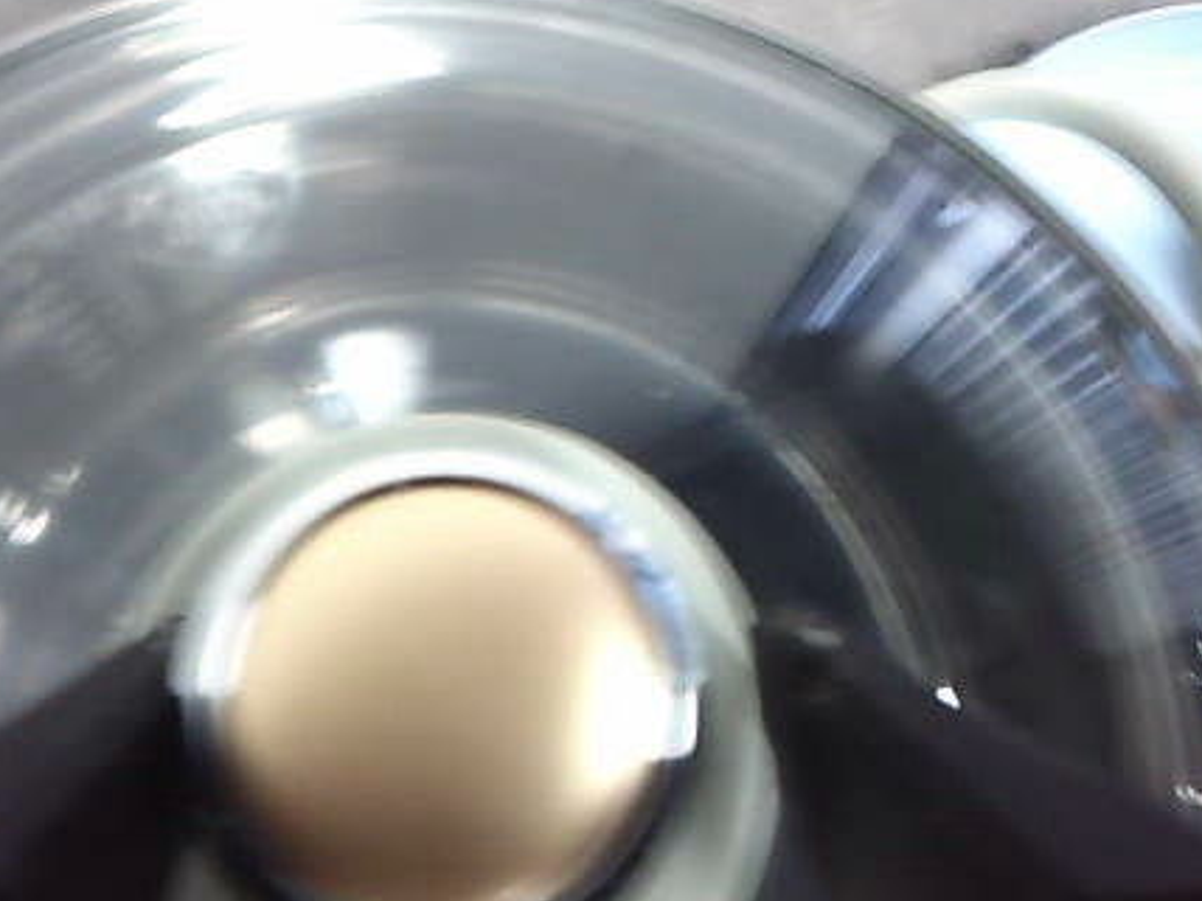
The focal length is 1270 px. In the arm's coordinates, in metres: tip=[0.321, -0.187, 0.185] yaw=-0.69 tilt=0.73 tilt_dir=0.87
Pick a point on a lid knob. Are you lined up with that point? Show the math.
Lid knob: pixel (450, 700)
Where the gripper would land if lowered vertically: (491, 643)
Gap right in the image ~ -0.004 m
Gap up in the image ~ -0.008 m
Image right, in the arm's axes = (cos(yaw), sin(yaw)) = (cos(-0.69), sin(-0.69)) = (0.771, -0.637)
Image up, in the arm's axes = (-sin(yaw), cos(yaw)) = (0.637, 0.771)
Move = gap right * image right + gap up * image up = -0.004 * (0.771, -0.637) + (-0.008) * (0.637, 0.771) = (-0.008, -0.004) m
New position = tip + move = (0.321, -0.187) + (-0.008, -0.004) = (0.313, -0.191) m
Length of the move = sqrt((-0.008)**2 + (-0.004)**2) = 0.009 m
Lined up (within 0.02 m)? 0.009 < 0.02, so yes
